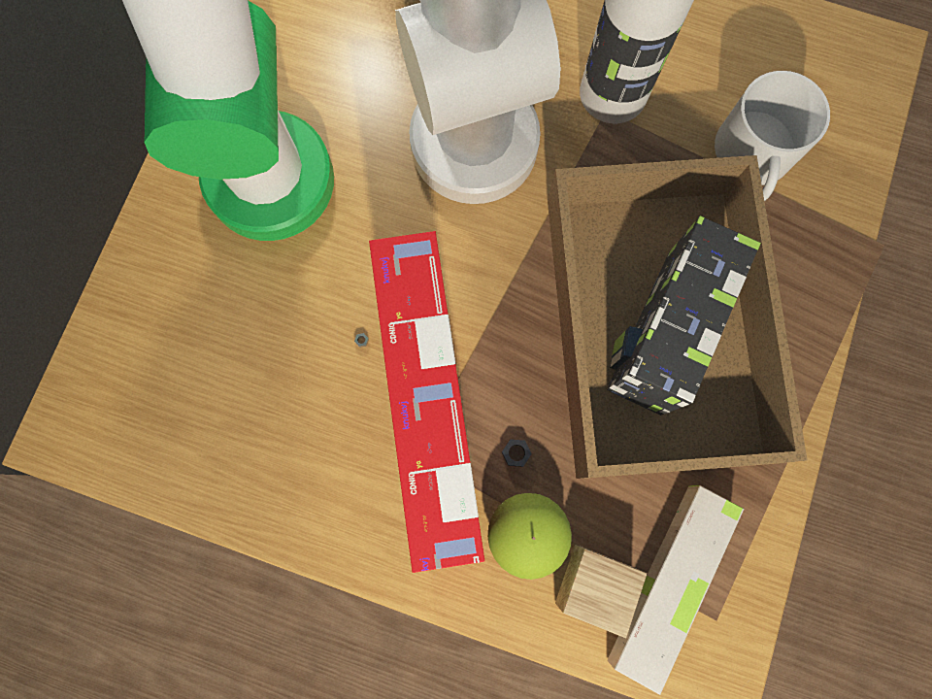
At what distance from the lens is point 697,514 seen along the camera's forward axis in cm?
68.3

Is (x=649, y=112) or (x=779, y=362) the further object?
(x=649, y=112)

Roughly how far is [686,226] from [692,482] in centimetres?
27.0

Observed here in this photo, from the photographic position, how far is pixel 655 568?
690 millimetres

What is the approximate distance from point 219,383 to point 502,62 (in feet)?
1.39

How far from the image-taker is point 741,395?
73.9 centimetres

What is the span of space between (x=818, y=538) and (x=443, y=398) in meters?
1.10

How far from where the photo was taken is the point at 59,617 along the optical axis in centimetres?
132.9

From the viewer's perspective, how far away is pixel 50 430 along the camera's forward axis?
73.5 cm

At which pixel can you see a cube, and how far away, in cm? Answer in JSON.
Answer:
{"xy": [600, 590], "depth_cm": 64.7}

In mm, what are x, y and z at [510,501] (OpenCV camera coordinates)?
(41, 142, 671)

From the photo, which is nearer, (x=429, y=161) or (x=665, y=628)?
(x=665, y=628)

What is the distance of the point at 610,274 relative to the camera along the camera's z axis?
0.76 meters

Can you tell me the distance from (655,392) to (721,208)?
25.0cm

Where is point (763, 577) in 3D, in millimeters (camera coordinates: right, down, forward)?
(293, 224, 708)

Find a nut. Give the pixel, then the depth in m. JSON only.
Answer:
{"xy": [524, 449], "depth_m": 0.717}

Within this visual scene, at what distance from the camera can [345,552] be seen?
71.2cm

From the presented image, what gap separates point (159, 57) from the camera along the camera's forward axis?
507mm

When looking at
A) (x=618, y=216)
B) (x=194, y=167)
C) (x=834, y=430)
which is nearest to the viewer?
(x=194, y=167)
